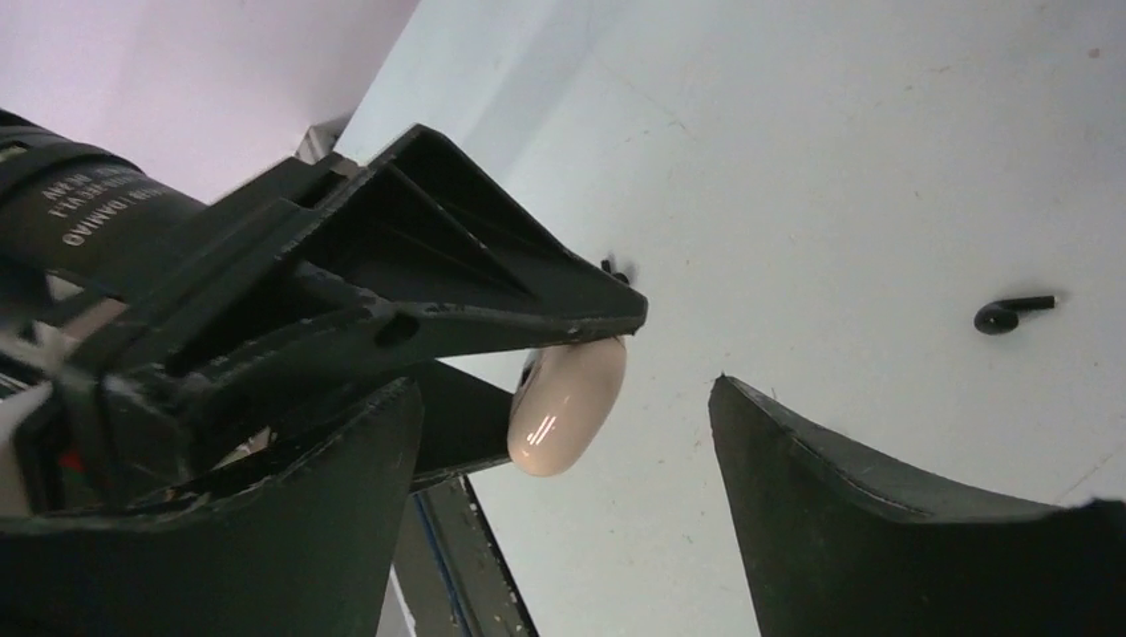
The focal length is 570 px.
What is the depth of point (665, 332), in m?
0.372
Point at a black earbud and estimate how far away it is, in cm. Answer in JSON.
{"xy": [1012, 313], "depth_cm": 25.3}
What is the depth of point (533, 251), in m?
0.159
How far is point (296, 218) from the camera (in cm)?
10.9
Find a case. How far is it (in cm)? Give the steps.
Pixel: (568, 412)
Edges: (519, 385), (608, 416)
Size in pixels = √((608 - 519)² + (416 - 385)²) = 94 px
Physical size ≈ 2.8 cm
Distance from the camera = focal length · physical size / size in pixels = 570 · 2.8 / 94 = 17.0 cm
